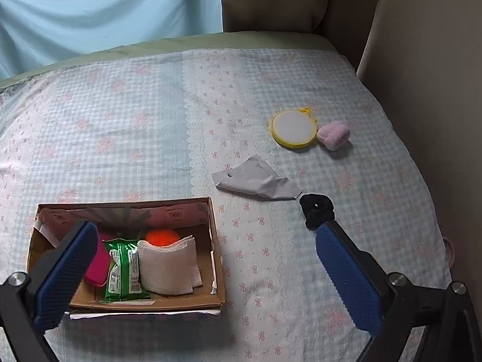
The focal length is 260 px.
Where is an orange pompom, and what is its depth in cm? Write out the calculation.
Location: (163, 237)
Edge pixels: (144, 238), (180, 237)
Apparent size = √((180 - 144)² + (238 - 237)²) = 36 px
Physical size ≈ 5.9 cm
Depth = focal length × physical size / apparent size = 260 × 5.9 / 36 = 42.6 cm
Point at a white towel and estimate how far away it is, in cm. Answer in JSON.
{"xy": [170, 271], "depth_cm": 38.2}
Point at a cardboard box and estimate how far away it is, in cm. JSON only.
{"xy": [189, 216], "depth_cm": 43.1}
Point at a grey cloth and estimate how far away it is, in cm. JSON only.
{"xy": [254, 178], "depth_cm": 51.7}
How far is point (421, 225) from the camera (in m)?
0.399
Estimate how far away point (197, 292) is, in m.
0.393
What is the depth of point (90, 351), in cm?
32.3
